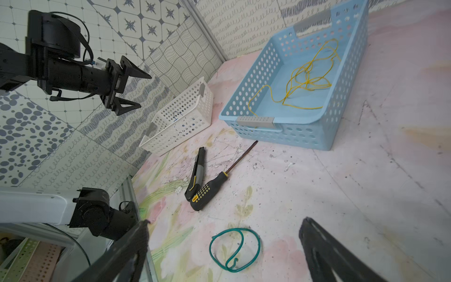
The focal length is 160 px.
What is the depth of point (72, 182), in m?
0.601
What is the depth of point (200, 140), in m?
0.509
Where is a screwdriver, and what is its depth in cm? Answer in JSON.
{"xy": [205, 194], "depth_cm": 31.9}
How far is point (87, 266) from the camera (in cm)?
45.6
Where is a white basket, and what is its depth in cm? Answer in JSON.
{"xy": [184, 118], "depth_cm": 49.5}
